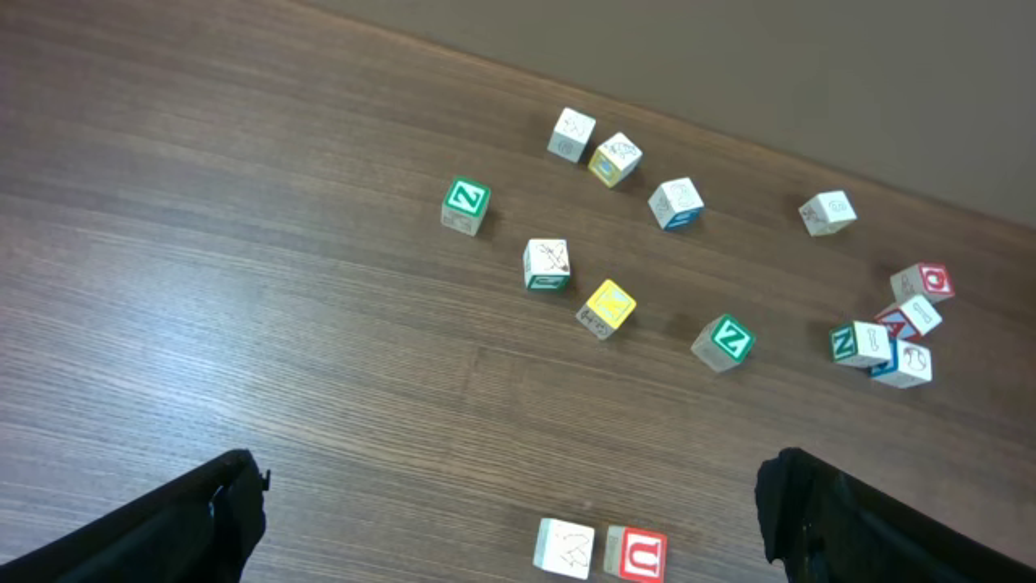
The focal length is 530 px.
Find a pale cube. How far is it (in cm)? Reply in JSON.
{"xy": [573, 128], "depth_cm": 45.7}
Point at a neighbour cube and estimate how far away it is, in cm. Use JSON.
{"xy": [674, 203], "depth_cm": 44.5}
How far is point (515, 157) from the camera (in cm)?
47.2
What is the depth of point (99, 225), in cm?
38.5
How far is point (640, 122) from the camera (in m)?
0.514
